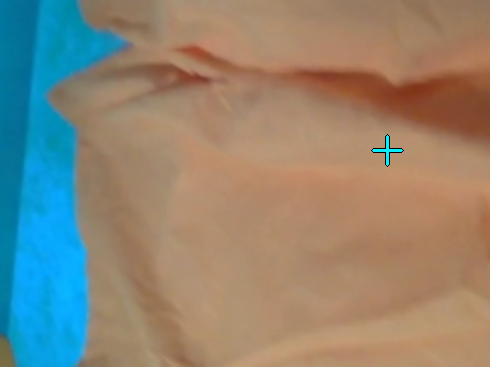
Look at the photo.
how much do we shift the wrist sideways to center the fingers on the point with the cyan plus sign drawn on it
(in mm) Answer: 47 right
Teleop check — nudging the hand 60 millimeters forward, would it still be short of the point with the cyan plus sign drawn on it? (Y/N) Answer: Y
